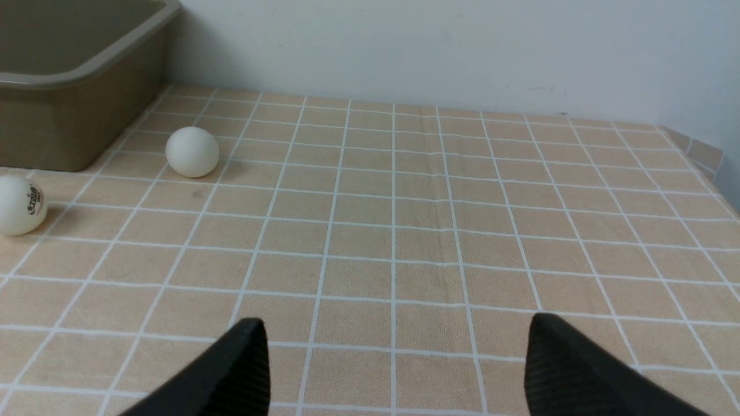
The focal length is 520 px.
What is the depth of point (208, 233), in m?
0.375
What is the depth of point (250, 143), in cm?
48.1
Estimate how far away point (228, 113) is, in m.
0.525
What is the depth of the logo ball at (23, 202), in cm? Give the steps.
Real span ≈ 3.7 cm
Edges: (23, 177), (23, 234)
Span in the image = 234 - 177 = 57 px
Depth = focal length * real span / span in the image = 520 * 3.7 / 57 = 33.8 cm
